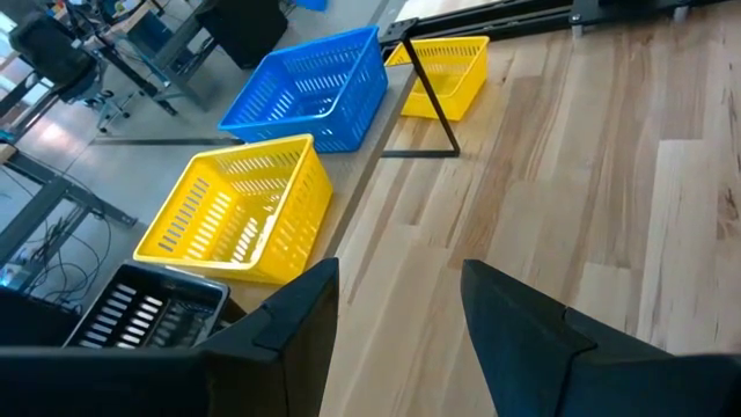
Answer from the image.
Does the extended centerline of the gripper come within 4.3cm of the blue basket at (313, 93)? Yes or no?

no

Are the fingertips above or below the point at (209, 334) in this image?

above

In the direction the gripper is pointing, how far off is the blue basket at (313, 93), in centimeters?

34.0cm

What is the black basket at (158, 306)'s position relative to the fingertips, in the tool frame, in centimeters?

left: 21.0cm; down: 14.4cm; forward: 19.6cm

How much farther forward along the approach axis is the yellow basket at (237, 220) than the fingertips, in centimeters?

26.6cm

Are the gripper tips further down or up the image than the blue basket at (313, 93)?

down

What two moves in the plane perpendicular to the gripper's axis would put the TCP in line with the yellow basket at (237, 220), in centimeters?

left: 15.2cm; down: 8.6cm

